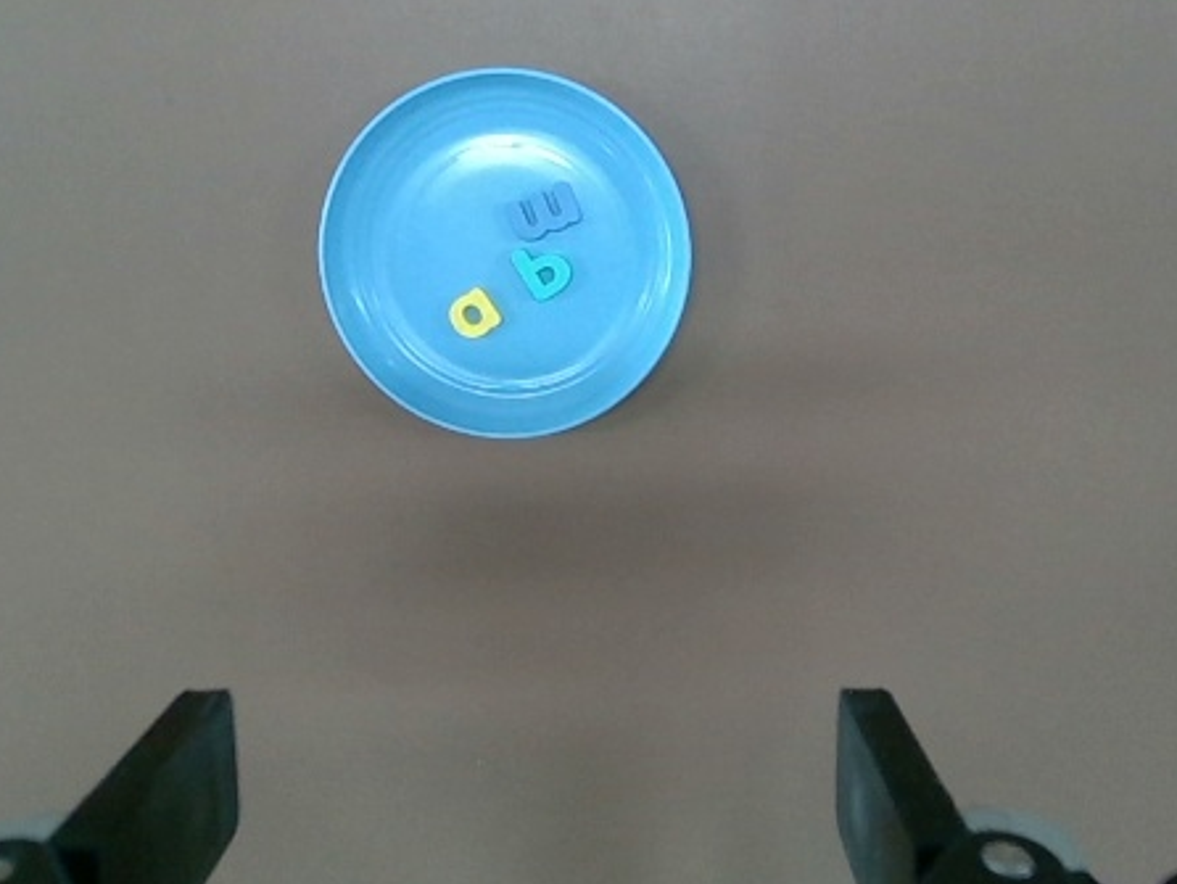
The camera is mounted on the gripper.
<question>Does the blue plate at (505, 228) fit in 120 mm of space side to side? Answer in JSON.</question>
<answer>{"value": false}</answer>
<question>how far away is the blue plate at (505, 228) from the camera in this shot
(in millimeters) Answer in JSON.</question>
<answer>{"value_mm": 558}</answer>
